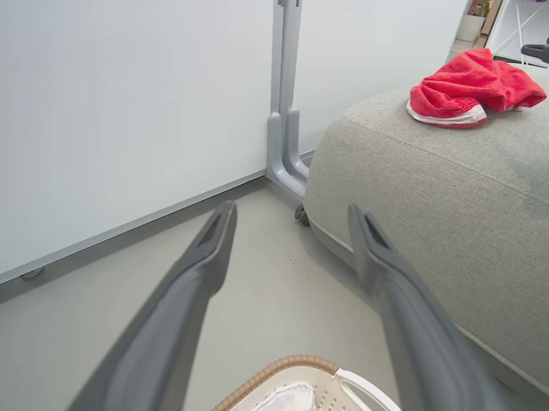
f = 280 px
> If you stood where the camera is, facing the same way, which way, right or left, would you turn your head to look straight at the red garment at <462, 85>?
Right
> A vertical line starts at the photo's centre and slides sideways. To reach a side edge without ever crossing the red garment at <462, 85>, which way should it slide, left or right?
Left
